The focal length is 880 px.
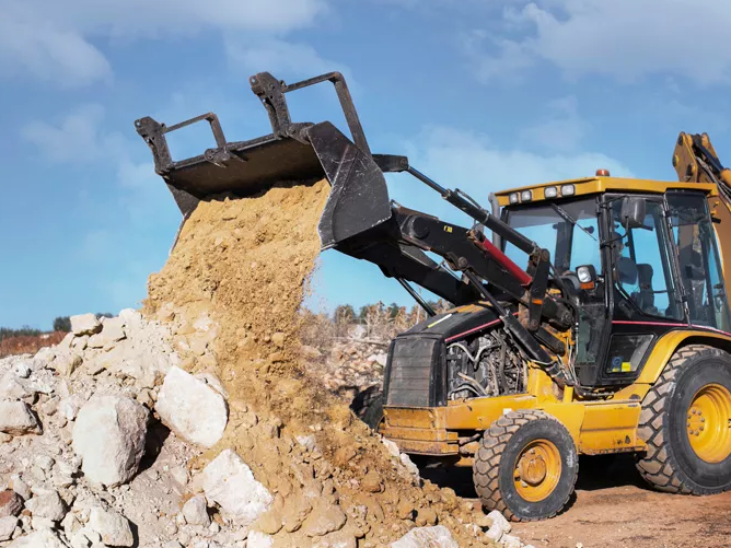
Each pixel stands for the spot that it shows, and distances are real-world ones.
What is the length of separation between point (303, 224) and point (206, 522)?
7.93 ft

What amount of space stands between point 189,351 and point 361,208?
1.68 m

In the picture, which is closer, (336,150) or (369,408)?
(336,150)

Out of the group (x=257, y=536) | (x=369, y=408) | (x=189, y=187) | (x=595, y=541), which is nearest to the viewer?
(x=257, y=536)

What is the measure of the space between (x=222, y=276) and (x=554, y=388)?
10.2ft

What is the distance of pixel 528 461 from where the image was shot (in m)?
7.13

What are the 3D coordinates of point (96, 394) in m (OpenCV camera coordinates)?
(-1.82, 0.81, 6.00)

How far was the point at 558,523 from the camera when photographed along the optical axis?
705 cm

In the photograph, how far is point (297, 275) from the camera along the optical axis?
6641mm

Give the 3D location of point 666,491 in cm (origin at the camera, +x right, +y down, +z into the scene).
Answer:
(280, 202, 816)

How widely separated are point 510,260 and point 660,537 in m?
2.52

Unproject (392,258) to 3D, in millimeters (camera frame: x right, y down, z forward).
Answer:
(232, -133, 7642)

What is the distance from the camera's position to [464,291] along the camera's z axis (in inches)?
331

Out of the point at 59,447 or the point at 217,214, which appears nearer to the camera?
the point at 59,447

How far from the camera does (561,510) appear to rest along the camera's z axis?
747cm

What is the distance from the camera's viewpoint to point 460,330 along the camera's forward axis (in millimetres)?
7633

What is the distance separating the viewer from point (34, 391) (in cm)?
592

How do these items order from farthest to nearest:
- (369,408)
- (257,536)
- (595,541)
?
1. (369,408)
2. (595,541)
3. (257,536)

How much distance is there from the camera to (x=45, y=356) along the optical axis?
254 inches

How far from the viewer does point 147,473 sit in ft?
18.9

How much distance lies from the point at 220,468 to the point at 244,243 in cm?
208

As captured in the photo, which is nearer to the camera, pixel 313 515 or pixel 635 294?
pixel 313 515

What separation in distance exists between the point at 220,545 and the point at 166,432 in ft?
3.39
